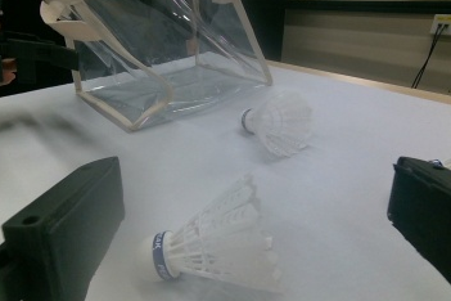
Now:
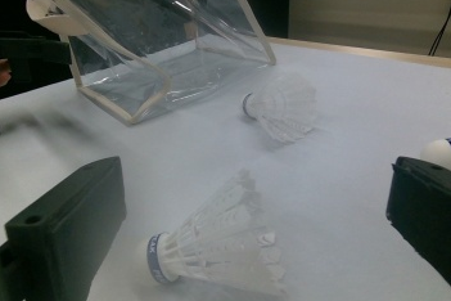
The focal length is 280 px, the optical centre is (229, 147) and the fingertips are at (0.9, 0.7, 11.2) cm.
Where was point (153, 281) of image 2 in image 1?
[156, 276]
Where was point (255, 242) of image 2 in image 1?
[260, 238]
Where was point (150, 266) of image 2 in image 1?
[155, 261]
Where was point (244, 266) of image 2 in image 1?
[248, 261]
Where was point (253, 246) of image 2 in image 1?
[259, 241]
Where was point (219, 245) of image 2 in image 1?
[225, 240]
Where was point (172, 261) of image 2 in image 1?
[177, 257]
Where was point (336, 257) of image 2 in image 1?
[330, 263]
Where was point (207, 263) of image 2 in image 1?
[210, 259]
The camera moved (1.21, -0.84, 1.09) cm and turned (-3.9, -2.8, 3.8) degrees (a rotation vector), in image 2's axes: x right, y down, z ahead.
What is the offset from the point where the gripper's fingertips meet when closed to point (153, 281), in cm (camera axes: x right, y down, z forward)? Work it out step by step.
Match in image 1: (156, 276)
Lens distortion: small
Corrected for the turn = (156, 276) rotated by (3.9, 2.8, -3.8) degrees = (180, 256)
Shift in x = 180 - 153 = 27 px
Pixels from centre = 180 - 229 = -49 px
Depth = (focal length * move right - pixels from centre * move ahead) / shift = (280 * 1.21 - (-49) * 1.09) / 27 = (338.8 - (-53.41)) / 27 = 392.21 / 27 = 14.5 cm
Right of the camera = (x - centre x) * depth / focal length = (153 - 229) * 14.5 / 280 = -3.9 cm
Down from the camera = (y - centre y) * depth / focal length = (281 - 147) * 14.5 / 280 = 6.9 cm
From the fingertips = (right, down, depth) - fingertips = (-3.9, 6.9, 14.5) - (0.9, 0.7, 11.2) = (-4.8, 6.2, 3.3) cm
Between the fingers? no
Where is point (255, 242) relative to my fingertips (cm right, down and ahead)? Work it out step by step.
Match in image 1: (260, 238)
Lens distortion: small
Corrected for the turn = (260, 238) rotated by (3.9, 2.8, -3.8) degrees = (278, 215)
Shift in y = 215 - 242 = -27 px
Pixels from centre = 215 - 147 = 68 px
Depth = (focal length * move down - pixels from centre * move ahead) / shift = (280 * (-0.84) - 68 * 1.09) / (-27) = (-235.2 - 74.12) / (-27) = -309.32 / (-27) = 11.5 cm
Right of the camera = (x - centre x) * depth / focal length = (255 - 229) * 11.5 / 280 = 1.1 cm
Down from the camera = (y - centre y) * depth / focal length = (242 - 147) * 11.5 / 280 = 3.9 cm
From the fingertips = (right, down, depth) - fingertips = (1.1, 3.9, 11.5) - (0.9, 0.7, 11.2) = (0.2, 3.2, 0.3) cm
Between the fingers? no
